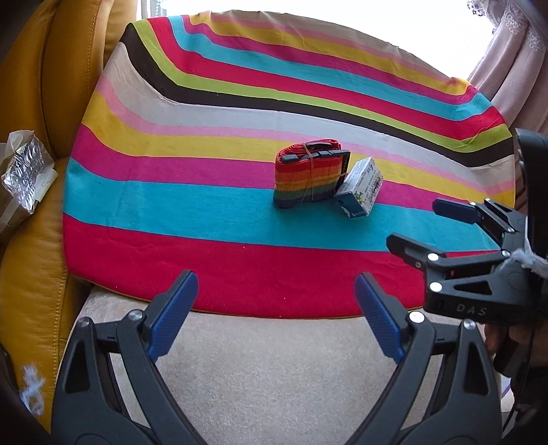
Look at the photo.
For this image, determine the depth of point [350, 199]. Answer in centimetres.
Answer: 20.3 centimetres
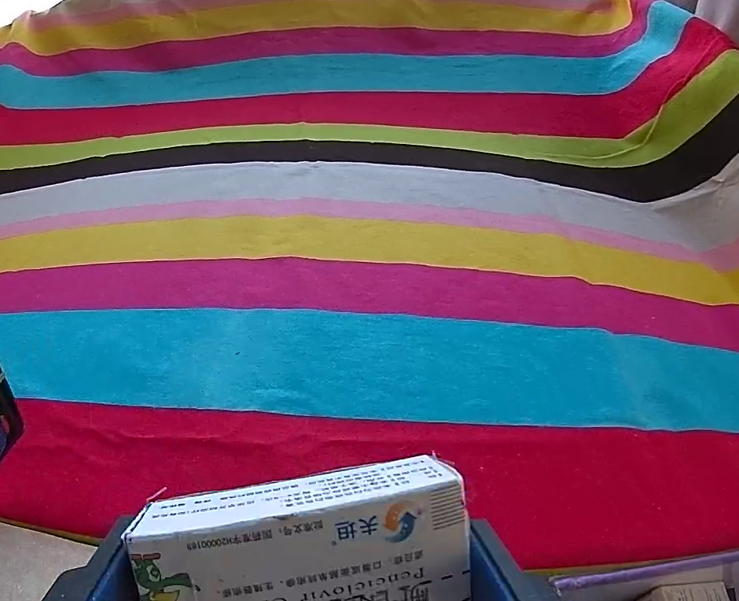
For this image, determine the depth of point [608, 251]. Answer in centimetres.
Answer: 32.1 centimetres
